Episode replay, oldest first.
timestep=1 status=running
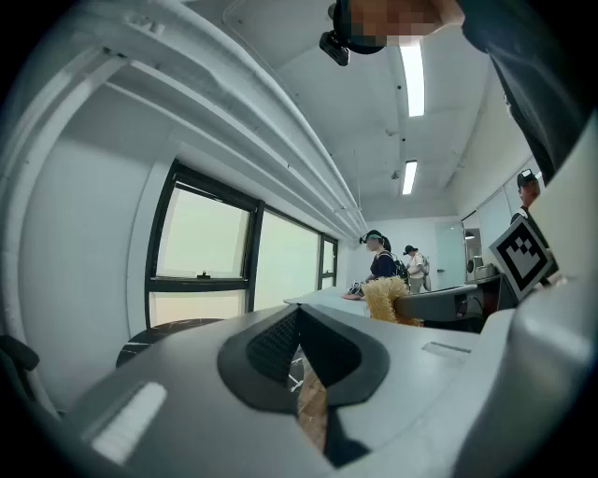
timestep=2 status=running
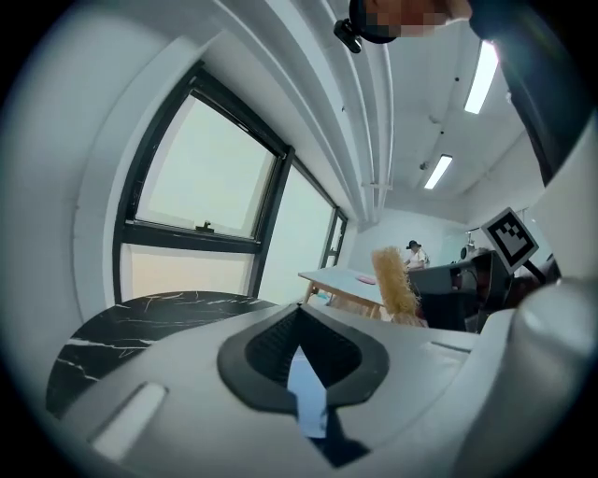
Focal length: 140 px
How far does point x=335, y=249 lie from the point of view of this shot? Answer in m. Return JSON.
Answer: {"result_m": 3.214}
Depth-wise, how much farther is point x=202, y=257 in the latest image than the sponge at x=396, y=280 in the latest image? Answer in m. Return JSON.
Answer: {"result_m": 0.622}
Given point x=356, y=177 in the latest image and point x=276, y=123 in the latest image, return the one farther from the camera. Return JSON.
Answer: {"result": "point x=356, y=177 in the latest image"}
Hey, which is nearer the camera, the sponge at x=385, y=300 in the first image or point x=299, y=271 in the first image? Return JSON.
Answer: {"result": "sponge at x=385, y=300 in the first image"}
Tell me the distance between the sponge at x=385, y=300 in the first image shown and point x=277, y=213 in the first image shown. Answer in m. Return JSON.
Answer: {"result_m": 1.742}
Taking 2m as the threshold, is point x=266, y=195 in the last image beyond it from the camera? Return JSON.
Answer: {"result": false}
